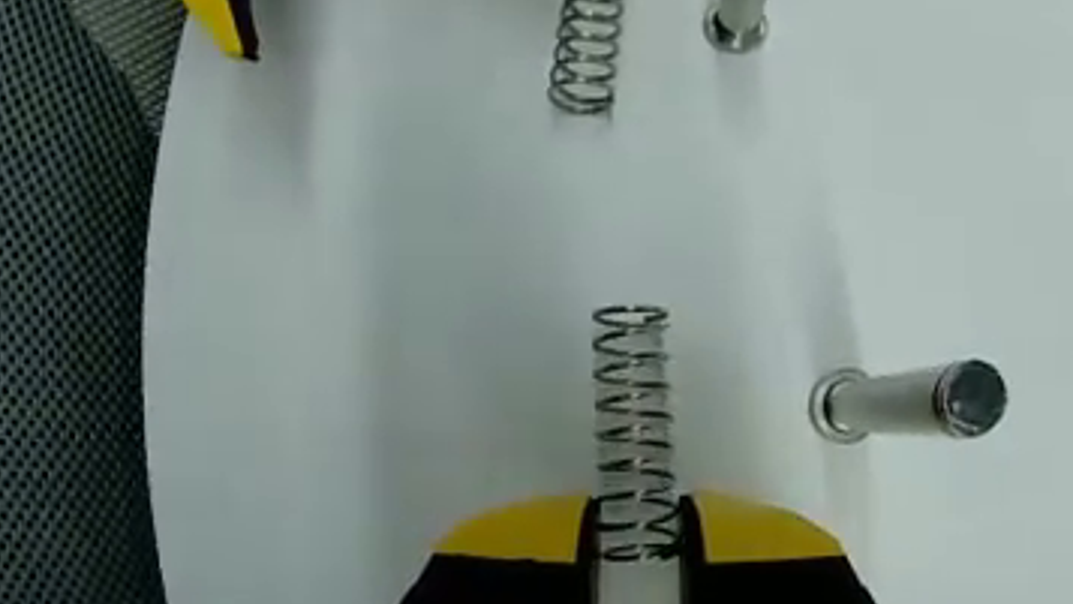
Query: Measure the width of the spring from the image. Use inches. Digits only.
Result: 0.6
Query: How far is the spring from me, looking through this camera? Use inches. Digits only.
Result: 5.3
